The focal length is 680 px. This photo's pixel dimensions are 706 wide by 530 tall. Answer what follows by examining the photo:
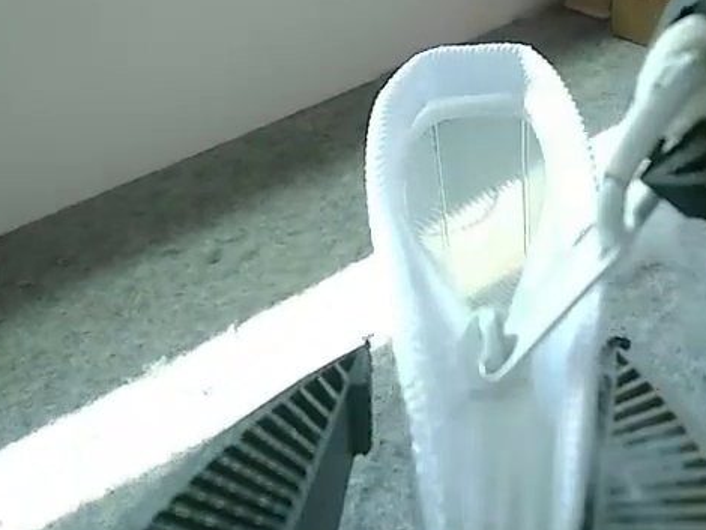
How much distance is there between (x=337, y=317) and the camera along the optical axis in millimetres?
390

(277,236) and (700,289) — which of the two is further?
(277,236)

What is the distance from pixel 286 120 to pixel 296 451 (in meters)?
0.49

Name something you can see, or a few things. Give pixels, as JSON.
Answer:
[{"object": "white pouch", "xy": [482, 499]}]

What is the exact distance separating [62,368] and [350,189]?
0.21 meters

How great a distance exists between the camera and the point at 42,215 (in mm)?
518

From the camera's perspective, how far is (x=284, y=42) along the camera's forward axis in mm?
550

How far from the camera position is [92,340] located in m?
0.41

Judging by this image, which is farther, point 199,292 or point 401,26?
point 401,26

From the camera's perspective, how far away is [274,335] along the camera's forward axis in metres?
0.39

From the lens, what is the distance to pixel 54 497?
13.16 inches

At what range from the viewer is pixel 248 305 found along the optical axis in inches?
16.14

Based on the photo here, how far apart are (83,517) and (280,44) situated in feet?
1.23

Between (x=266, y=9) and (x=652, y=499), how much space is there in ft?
1.68

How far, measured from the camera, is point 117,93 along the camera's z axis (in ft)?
1.65

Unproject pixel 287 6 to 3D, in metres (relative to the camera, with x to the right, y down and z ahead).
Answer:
(-0.051, -0.203, 0.537)

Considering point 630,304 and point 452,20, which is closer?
point 630,304

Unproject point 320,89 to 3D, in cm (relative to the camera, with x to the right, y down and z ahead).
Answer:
(-2.8, -15.1, 58.6)
